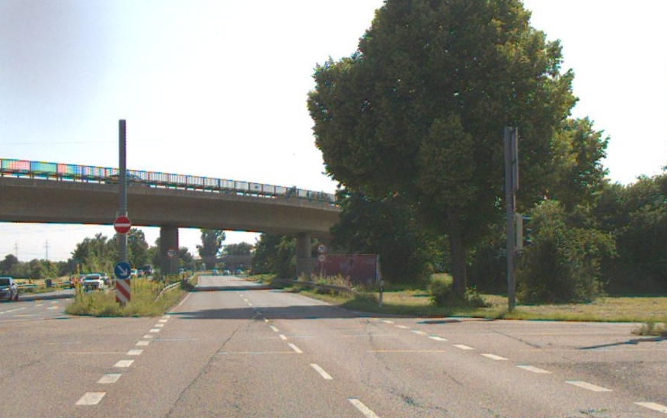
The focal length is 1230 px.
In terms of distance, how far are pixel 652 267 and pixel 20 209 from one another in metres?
39.8

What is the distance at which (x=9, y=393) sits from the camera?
15.4 metres

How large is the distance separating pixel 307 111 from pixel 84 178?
92.6 feet

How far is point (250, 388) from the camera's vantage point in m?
16.2

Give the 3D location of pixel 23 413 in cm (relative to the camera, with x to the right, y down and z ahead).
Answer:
(-339, 212, 1319)

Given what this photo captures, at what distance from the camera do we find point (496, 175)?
5128 cm

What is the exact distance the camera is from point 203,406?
14.0 m

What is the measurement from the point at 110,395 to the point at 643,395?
663cm

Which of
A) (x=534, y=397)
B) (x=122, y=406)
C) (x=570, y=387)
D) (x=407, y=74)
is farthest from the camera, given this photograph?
(x=407, y=74)

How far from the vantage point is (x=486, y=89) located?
52.2 metres

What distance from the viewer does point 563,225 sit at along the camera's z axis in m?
64.9

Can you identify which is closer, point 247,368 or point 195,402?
point 195,402

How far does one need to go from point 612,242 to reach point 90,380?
52360 mm

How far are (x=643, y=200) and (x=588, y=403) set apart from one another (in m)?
69.0

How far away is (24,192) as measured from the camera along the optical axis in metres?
75.6

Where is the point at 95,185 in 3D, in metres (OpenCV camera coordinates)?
(-15.32, -1.45, 78.55)

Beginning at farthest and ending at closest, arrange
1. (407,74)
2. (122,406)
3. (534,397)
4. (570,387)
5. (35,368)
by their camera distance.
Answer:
(407,74) > (35,368) > (570,387) > (534,397) > (122,406)

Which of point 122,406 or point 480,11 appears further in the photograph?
point 480,11

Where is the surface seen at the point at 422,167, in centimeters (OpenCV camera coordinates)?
(369, -165, 5184)

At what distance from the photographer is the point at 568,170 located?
2022 inches

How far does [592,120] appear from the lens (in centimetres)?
5363

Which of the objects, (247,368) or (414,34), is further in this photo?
(414,34)

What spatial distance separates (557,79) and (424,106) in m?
6.12
